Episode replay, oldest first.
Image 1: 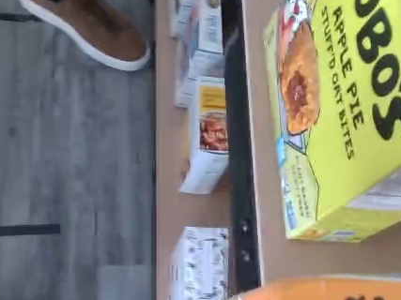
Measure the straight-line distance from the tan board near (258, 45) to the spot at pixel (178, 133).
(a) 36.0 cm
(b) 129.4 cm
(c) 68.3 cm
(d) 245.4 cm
(c)
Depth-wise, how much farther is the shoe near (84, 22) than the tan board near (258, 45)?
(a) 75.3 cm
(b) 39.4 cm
(a)
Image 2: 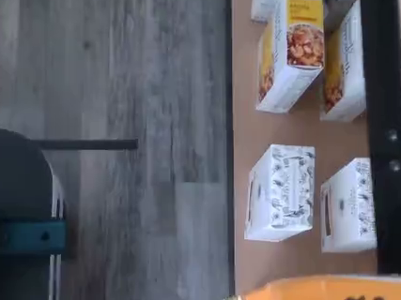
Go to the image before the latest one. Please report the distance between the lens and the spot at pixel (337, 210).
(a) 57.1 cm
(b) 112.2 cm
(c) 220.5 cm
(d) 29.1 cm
(d)
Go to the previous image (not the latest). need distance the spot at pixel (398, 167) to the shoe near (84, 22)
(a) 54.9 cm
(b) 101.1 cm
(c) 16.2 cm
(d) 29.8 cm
(b)
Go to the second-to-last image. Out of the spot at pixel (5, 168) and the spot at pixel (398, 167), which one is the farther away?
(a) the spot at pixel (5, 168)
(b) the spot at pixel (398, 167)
(a)
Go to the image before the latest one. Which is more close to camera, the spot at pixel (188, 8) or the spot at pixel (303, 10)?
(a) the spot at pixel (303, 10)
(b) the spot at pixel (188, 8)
(a)
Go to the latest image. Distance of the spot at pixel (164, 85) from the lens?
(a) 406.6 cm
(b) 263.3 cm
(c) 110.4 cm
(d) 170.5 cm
(c)
